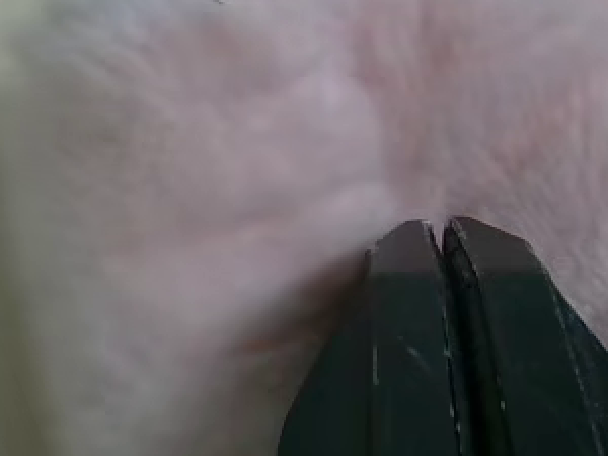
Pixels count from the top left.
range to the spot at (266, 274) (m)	0.089
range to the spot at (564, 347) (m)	0.068
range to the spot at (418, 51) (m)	0.101
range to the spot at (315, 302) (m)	0.089
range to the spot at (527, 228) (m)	0.097
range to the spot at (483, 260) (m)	0.077
